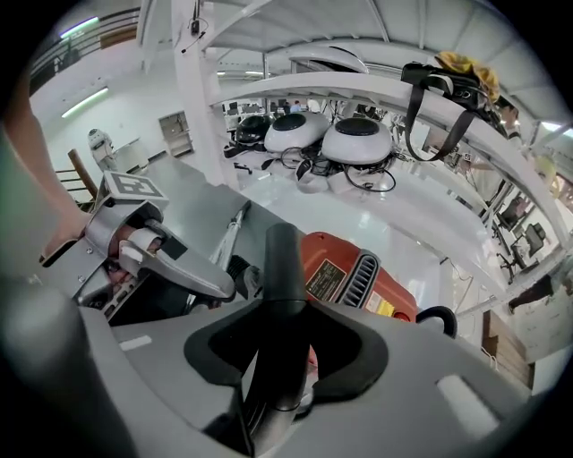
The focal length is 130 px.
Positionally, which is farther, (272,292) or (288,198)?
(288,198)

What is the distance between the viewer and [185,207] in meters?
0.994

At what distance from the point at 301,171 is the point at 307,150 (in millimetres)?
142

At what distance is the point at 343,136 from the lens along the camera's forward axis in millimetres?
423

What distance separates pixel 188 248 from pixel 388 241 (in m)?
1.132

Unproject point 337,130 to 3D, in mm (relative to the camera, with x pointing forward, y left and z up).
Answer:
(442, -204, 406)

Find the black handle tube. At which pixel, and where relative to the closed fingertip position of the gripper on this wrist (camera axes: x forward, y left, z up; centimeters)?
(284, 267), offset (-0.5, -0.5, 2.5)

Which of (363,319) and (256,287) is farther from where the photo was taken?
(256,287)

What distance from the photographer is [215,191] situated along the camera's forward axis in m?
1.105

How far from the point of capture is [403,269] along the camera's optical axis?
2.345ft

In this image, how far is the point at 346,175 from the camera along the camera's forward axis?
0.452 meters

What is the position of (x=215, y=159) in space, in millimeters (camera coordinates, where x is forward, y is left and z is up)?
(1003, 614, 626)

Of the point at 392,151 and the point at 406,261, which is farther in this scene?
the point at 406,261

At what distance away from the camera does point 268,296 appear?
0.095 m

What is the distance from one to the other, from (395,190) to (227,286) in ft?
2.259

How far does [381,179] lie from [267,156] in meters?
0.583

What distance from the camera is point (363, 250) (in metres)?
0.173

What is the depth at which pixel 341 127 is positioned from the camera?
0.436m
